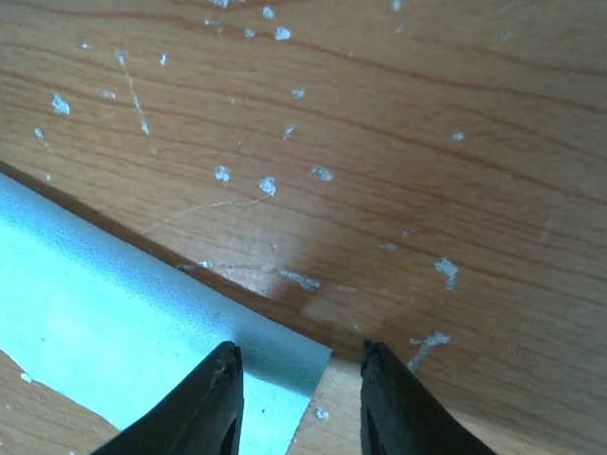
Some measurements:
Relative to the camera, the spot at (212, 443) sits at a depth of 71 millimetres.
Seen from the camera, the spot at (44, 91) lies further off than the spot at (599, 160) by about 32 millimetres.
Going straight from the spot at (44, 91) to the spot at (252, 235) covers 72 millimetres.
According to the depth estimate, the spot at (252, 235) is 97 millimetres from the camera.
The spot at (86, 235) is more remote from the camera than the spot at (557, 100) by 37 millimetres.
